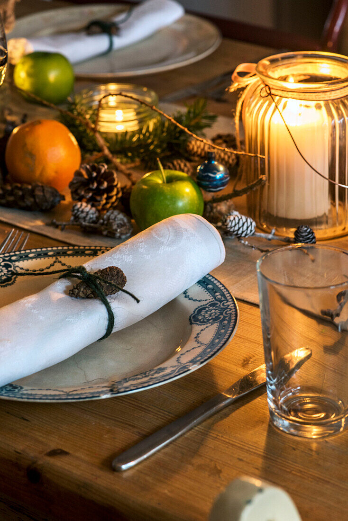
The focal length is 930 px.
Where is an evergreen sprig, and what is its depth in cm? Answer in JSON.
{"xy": [144, 140], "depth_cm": 111.5}
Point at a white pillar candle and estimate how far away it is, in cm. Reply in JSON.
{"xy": [291, 166], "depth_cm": 92.2}
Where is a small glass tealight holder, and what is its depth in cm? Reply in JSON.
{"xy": [122, 107], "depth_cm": 115.7}
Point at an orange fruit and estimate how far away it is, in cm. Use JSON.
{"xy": [42, 154], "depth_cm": 103.9}
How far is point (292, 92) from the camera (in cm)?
88.5
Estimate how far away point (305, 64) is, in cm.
93.8
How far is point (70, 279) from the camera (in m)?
0.79
